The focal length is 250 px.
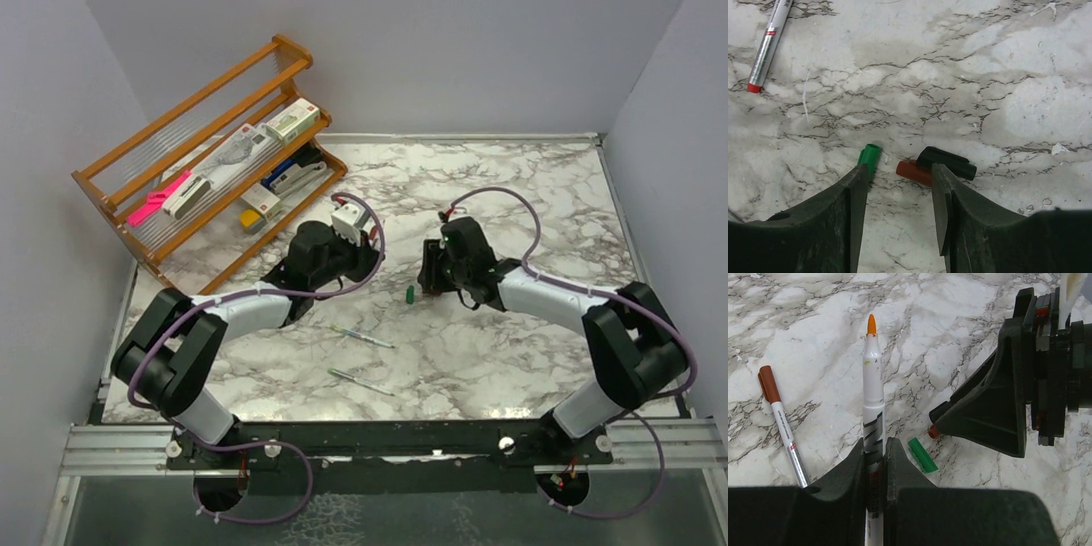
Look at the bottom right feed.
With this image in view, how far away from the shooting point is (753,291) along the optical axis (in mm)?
278

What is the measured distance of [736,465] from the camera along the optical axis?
0.21 metres

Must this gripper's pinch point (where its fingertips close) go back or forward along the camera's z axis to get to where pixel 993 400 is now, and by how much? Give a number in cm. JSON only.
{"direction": "forward", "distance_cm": 4.0}

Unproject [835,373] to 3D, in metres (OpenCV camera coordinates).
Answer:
(-0.084, -0.040, 0.274)

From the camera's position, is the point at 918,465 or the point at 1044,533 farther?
the point at 918,465

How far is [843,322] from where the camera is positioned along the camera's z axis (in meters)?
0.30

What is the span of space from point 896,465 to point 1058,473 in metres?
0.31

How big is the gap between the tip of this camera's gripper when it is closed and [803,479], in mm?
111

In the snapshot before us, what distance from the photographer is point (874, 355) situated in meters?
0.10

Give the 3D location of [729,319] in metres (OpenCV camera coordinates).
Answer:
(-0.198, -0.099, 0.255)

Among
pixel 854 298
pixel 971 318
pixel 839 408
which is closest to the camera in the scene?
pixel 839 408

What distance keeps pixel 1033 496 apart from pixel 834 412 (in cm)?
24.3

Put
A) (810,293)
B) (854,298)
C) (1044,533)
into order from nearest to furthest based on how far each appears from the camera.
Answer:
(1044,533) → (810,293) → (854,298)

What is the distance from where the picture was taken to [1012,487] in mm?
299

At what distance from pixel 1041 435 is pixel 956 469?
0.12 m

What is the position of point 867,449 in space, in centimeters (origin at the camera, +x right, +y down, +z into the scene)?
(-1.9, 1.8, 11.0)

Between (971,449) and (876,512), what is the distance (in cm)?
20.4

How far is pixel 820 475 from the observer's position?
0.23 metres

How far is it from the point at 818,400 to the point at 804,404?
0.01 meters

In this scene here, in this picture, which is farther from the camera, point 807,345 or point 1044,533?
point 807,345

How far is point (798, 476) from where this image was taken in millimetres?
215

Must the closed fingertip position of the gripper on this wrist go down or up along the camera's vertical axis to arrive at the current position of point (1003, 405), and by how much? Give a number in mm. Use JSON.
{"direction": "up", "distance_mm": 23}

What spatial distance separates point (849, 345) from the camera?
29.5cm

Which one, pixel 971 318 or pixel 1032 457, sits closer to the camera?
pixel 1032 457

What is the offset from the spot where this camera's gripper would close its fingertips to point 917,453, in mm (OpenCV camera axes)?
(26, 26, 116)

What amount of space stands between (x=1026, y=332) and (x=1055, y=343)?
0.02m

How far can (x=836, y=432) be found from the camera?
0.25 metres
